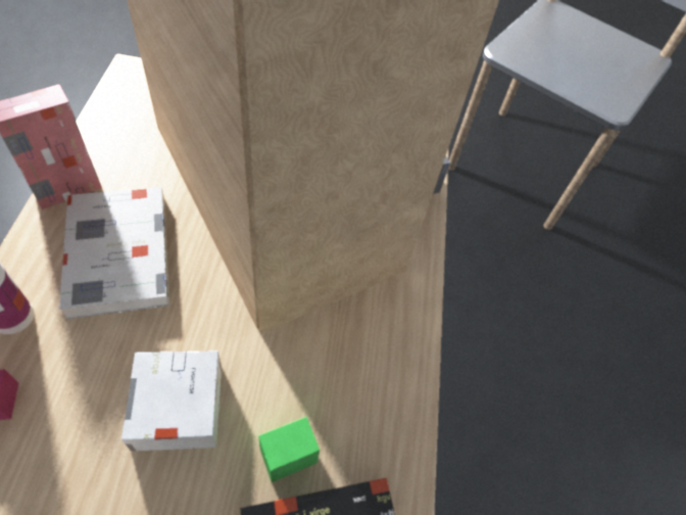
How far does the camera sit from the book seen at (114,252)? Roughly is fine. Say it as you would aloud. eight hundred ten millimetres
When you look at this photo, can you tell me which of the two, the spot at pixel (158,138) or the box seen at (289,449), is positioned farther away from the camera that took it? the spot at pixel (158,138)
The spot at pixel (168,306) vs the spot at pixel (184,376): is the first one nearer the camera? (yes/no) no
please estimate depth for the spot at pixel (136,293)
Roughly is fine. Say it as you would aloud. seven hundred seventy-seven millimetres
